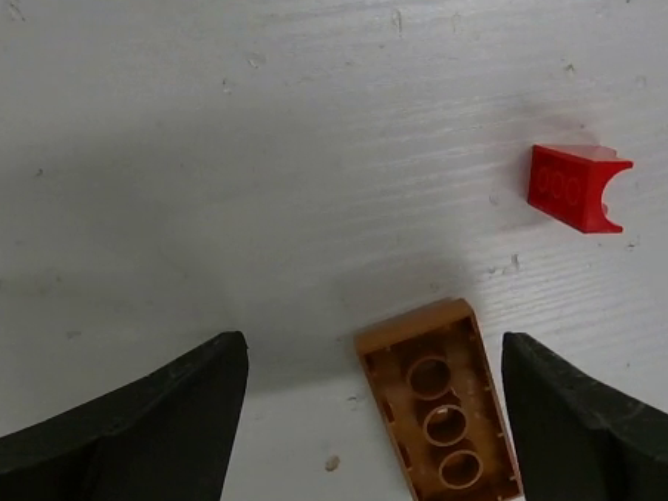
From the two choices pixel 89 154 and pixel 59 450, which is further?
pixel 89 154

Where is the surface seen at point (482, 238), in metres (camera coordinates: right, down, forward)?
(0.040, -0.003, 0.152)

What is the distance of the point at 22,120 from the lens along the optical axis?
0.137 m

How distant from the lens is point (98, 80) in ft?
0.444

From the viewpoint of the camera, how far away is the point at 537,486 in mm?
112

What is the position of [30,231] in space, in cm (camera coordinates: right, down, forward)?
(-7.1, -0.4, 14.3)

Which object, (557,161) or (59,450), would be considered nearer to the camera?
(59,450)

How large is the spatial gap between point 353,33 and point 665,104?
0.084m

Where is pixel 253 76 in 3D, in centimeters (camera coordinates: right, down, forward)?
(-1.8, -4.0, 13.7)

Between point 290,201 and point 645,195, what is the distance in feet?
0.317

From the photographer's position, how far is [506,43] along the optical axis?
139 mm

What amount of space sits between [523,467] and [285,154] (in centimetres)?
9.2

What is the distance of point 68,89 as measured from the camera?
5.33 inches

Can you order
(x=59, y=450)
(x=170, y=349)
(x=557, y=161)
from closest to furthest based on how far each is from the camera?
(x=59, y=450) < (x=557, y=161) < (x=170, y=349)

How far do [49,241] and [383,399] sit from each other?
0.091 meters

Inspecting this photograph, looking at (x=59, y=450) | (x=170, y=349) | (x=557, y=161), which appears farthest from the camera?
(x=170, y=349)

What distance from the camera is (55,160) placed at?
139 millimetres

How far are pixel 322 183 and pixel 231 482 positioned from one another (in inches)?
3.54

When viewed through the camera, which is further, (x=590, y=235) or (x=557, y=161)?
(x=590, y=235)

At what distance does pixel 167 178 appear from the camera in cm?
14.2

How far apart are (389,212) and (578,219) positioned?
0.047 metres

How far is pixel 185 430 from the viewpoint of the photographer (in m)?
0.113

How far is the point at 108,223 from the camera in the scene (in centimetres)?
14.4
